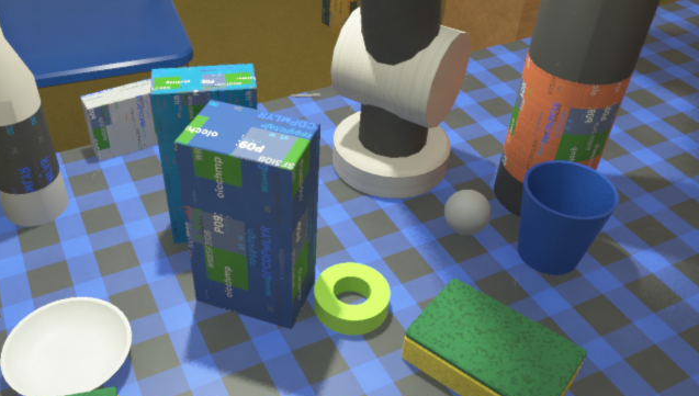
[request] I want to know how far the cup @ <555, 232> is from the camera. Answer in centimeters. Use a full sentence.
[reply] The camera is separated from the cup @ <555, 232> by 57.8 centimeters.
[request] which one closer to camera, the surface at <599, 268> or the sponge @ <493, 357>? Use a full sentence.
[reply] From the camera's viewpoint, the closer of the surface at <599, 268> and the sponge @ <493, 357> is the sponge @ <493, 357>.
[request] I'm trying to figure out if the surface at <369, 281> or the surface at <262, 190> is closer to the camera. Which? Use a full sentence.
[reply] In the depth comparison of the surface at <369, 281> and the surface at <262, 190>, the closer one is the surface at <262, 190>.
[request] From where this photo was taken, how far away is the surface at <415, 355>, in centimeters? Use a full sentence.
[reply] The estimated depth of the surface at <415, 355> from the camera is 52.6 centimeters.
